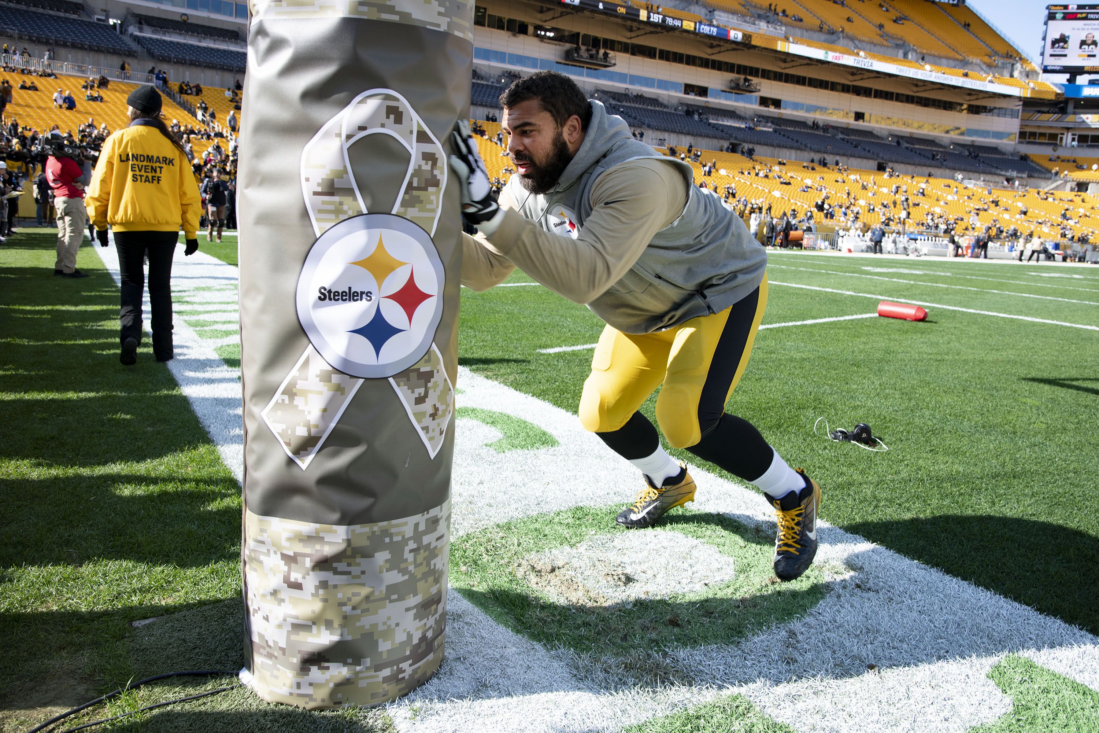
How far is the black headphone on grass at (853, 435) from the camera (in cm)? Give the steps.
Endpoints: (829, 433), (877, 440)
Real span ≈ 29.6 cm
Span in the image = sqrt((877 - 829)^2 + (440 - 433)^2) = 49 px
Focal length ≈ 710 px
Distance = focal length * real span / span in the image = 710 * 29.6 / 49 = 428.9 cm
